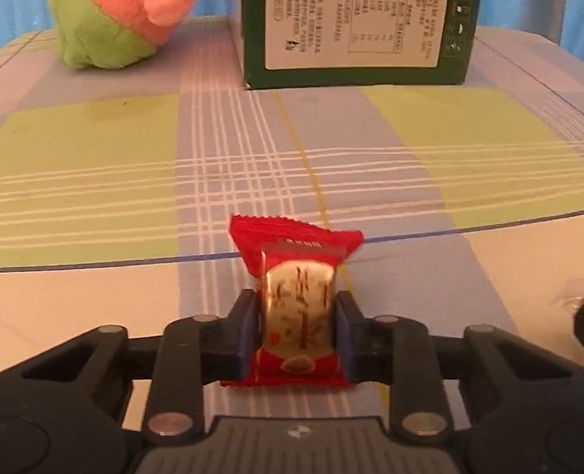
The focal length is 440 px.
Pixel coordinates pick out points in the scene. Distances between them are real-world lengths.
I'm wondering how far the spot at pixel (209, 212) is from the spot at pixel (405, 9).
Roughly 9.1 in in a straight line.
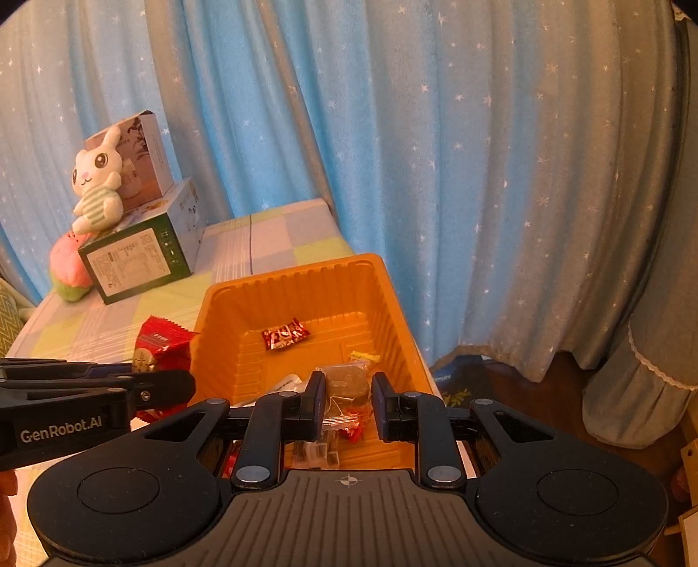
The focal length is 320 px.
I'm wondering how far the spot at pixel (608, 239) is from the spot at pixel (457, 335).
Roughly 25.6 in in a straight line.
